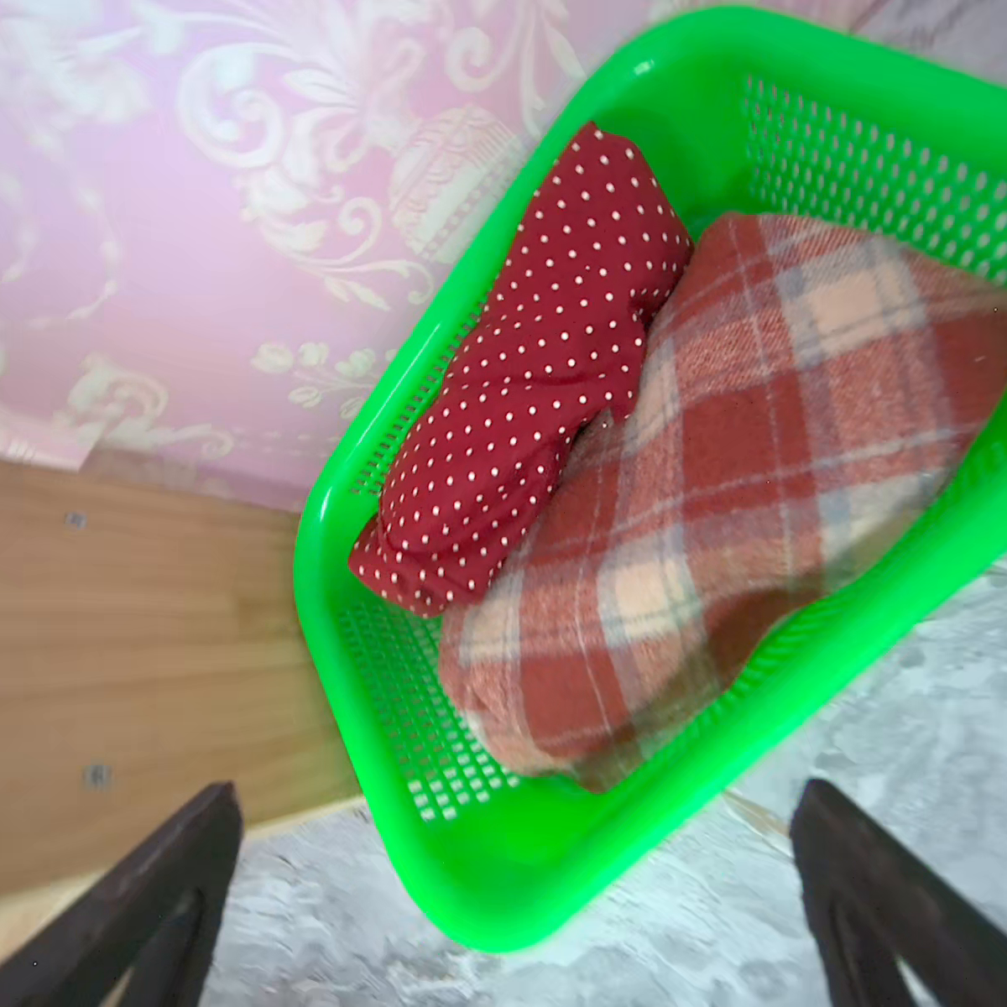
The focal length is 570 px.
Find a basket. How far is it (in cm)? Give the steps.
Pixel: (778, 117)
Endpoints: (505, 195), (886, 649)
Size in pixels = √((886 - 505)² + (649 - 195)²) = 593 px
Actual size ≈ 27.1 cm
Depth = focal length × actual size / size in pixels = 570 × 27.1 / 593 = 26.0 cm
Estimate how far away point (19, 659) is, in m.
0.240
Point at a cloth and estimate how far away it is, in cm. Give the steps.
Pixel: (834, 354)
Endpoints: (548, 771), (902, 244)
Size in pixels = √((902 - 548)² + (771 - 244)²) = 635 px
Actual size ≈ 26.5 cm
Depth = focal length × actual size / size in pixels = 570 × 26.5 / 635 = 23.8 cm
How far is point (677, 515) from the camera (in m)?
0.237
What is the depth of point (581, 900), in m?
0.228
